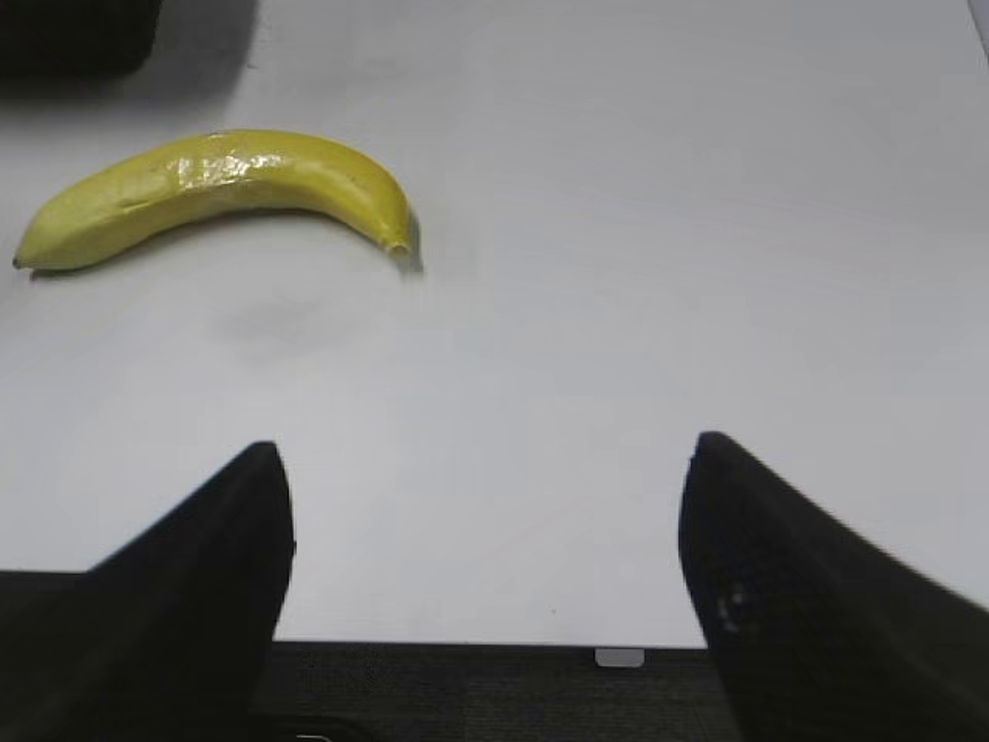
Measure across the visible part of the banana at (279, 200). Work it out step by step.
Physical size ≈ 16.3 cm
Edges: (48, 202), (406, 200)
Size in pixels = √((406 − 48)² + (202 − 200)²) = 358 px
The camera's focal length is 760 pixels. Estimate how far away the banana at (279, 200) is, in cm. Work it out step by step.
Depth = focal length × physical size / size in pixels = 760 × 16.3 / 358 = 34.6 cm
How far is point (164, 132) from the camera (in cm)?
39.9
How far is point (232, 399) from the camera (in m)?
0.341
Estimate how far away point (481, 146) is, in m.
0.397
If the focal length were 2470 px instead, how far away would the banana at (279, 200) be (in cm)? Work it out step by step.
Depth = focal length × physical size / size in pixels = 2470 × 16.3 / 358 = 112.5 cm
